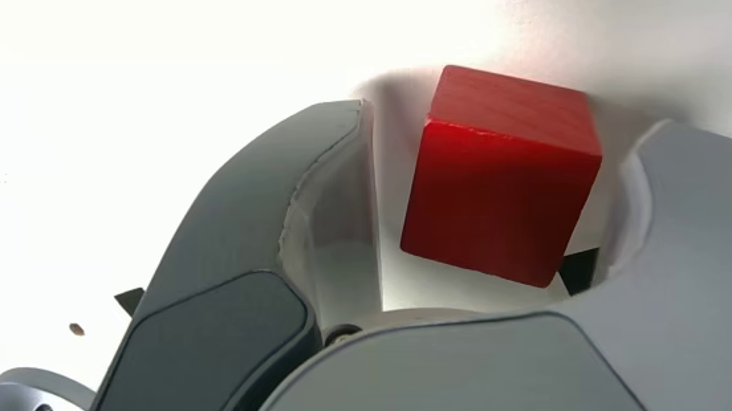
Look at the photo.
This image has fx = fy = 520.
Operator: Would you say the small matte red cube is wider than 20 mm?
Robot: Yep
Operator: What distance is the small matte red cube from the camera at? In millimetres, please. No need to be exact. Just the number.
Robot: 119
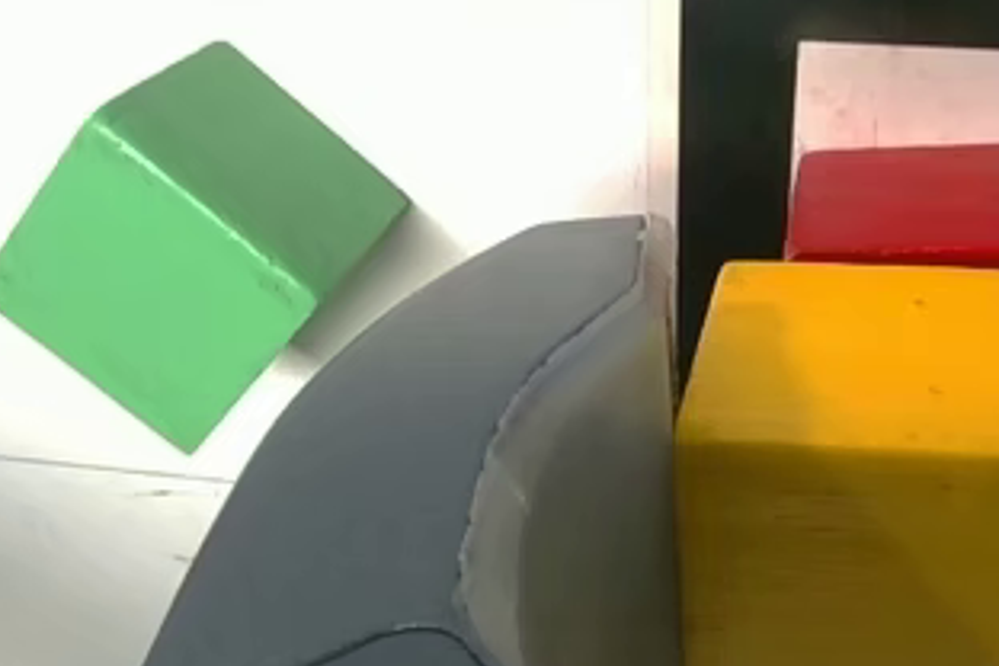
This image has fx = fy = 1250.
Operator: Would you say the green cube at <206, 212> is wider than 20 mm?
Robot: Yep
Operator: What distance is the green cube at <206, 212> from the camera at? In millimetres, please. No need to be exact. Just the number.
Robot: 173
